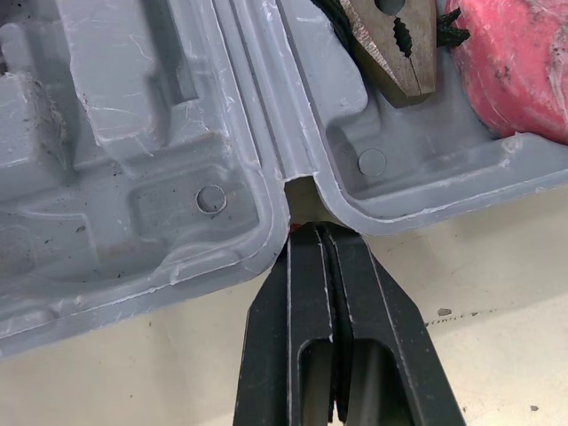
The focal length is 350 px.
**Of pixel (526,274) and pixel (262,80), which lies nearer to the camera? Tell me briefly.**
Looks like pixel (262,80).

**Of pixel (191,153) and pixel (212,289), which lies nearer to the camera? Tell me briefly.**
Looks like pixel (212,289).

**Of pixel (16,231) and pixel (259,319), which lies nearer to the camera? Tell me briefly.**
Looks like pixel (259,319).

